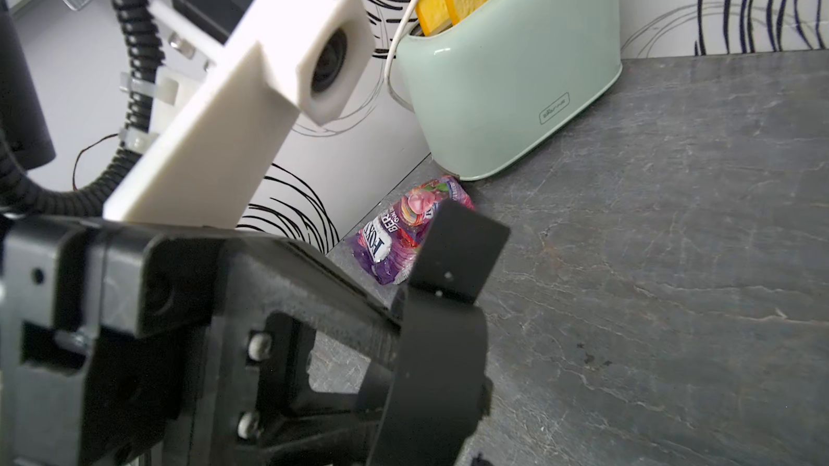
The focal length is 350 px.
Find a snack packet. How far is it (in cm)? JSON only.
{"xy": [385, 243], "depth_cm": 39.3}
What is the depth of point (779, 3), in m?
0.34
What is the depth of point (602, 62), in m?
0.38
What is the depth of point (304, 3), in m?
0.09
